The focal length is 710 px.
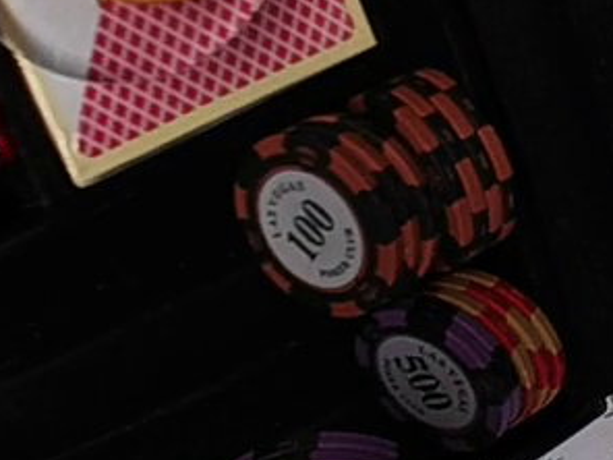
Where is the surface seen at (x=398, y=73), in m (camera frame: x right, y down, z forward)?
(0.018, -0.031, 0.136)

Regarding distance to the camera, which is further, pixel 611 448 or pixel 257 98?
pixel 611 448

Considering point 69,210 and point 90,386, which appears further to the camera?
point 90,386

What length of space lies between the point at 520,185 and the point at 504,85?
20 mm

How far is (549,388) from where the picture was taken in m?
0.14

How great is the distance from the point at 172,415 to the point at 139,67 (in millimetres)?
76

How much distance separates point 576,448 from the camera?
0.20 meters

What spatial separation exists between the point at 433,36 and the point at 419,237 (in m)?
0.04

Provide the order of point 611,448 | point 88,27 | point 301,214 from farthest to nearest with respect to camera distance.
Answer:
point 611,448, point 301,214, point 88,27

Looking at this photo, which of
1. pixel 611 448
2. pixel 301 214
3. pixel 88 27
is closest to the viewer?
pixel 88 27

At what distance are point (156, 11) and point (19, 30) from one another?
0.080 ft

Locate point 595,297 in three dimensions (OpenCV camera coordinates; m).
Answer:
(0.063, 0.016, 0.145)

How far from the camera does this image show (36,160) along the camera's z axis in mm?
126

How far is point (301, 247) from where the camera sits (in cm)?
14.2

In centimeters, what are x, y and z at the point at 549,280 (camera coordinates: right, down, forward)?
(5.1, 1.1, 14.2)

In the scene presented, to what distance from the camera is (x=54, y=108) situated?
0.395 feet

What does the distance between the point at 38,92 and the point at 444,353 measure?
93mm

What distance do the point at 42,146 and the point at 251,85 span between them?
0.135 ft

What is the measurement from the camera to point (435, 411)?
0.15 metres

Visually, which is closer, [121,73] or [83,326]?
[121,73]

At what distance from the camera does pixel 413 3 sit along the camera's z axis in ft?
0.42

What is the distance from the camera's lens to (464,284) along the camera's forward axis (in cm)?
14.3

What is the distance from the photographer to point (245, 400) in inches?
6.10
